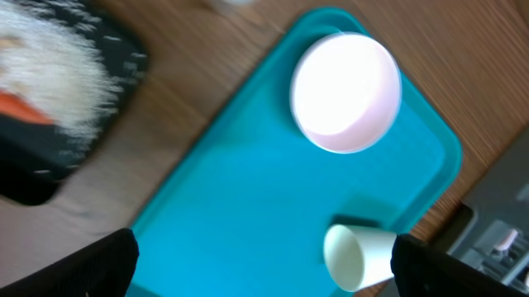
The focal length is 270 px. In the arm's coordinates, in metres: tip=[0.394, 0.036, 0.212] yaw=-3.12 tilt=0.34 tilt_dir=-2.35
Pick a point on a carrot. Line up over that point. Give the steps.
Carrot: at (15, 108)
Going straight down, the gripper lands at: (217, 137)
Gap right in the image ≈ -0.180 m
Gap up in the image ≈ 0.034 m
Image right, in the arm's axes = (cos(yaw), sin(yaw)) = (cos(-3.12), sin(-3.12)) = (-1.000, -0.022)
Image up, in the arm's axes = (-sin(yaw), cos(yaw)) = (0.022, -1.000)
Move = gap right * image right + gap up * image up = -0.180 * (-1.000, -0.022) + 0.034 * (0.022, -1.000) = (0.181, -0.030) m
Goal = tip + move = (0.394, 0.036) + (0.181, -0.030) = (0.575, 0.006) m
Length of the move = sqrt(0.181^2 + (-0.030)^2) = 0.183 m
Lined up to begin with (within 0.02 m)? 0.183 >= 0.02, so no
